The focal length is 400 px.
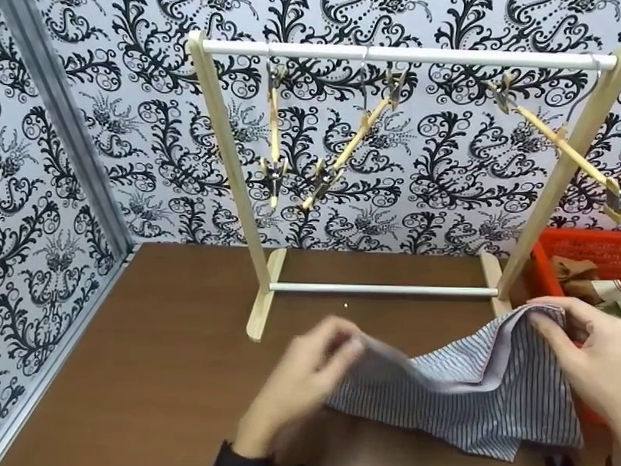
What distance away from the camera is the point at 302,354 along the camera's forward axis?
1.413 ft

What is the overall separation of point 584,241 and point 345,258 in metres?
0.46

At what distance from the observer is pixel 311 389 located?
412 millimetres

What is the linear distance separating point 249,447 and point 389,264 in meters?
0.49

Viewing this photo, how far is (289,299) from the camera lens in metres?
0.75

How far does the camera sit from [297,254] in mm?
843

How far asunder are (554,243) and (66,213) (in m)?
0.93

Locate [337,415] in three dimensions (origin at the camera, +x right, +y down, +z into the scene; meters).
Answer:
(0.038, 0.261, 0.568)

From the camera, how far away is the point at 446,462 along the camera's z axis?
52.0 centimetres

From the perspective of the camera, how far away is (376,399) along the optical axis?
55.7 cm

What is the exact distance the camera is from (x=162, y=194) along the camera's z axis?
2.673 ft

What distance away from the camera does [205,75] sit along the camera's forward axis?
1.479ft

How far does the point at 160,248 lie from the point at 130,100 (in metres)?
0.33

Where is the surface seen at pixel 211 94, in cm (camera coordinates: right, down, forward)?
(-11.5, -16.0, 47.1)

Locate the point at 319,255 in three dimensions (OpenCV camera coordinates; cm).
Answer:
(1.9, 4.9, 84.2)

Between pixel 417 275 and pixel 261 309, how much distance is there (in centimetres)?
30.9

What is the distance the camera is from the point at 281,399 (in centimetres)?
40.7
